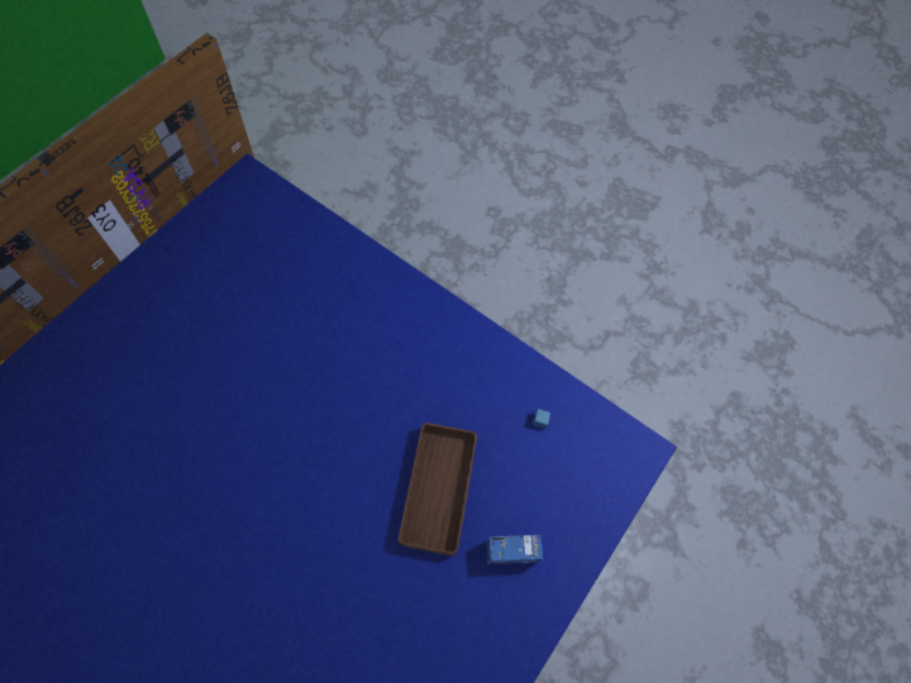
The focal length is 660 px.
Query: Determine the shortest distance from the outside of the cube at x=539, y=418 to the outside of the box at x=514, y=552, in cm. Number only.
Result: 15.8
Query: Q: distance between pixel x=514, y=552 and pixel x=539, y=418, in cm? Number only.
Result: 19.6
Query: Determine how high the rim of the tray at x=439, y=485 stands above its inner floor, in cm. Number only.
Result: 1.9
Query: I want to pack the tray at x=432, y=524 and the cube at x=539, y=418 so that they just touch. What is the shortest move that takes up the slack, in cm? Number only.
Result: 8.7
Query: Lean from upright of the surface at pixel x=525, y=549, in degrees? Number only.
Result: 90
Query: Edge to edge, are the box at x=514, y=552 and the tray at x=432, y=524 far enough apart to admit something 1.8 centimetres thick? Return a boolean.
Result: True
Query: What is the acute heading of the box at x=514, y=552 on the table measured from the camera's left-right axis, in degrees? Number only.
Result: 3
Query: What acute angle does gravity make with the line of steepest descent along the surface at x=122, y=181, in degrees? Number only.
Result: 0
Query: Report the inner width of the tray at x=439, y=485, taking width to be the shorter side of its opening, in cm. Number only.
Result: 7.4
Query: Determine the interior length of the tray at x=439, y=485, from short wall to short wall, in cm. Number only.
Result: 16.4
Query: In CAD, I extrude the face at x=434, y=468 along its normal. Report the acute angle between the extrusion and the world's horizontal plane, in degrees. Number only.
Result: 90
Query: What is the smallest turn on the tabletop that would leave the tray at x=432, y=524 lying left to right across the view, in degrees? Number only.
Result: 80
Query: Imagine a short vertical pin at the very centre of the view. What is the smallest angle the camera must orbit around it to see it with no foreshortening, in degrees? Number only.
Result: 65
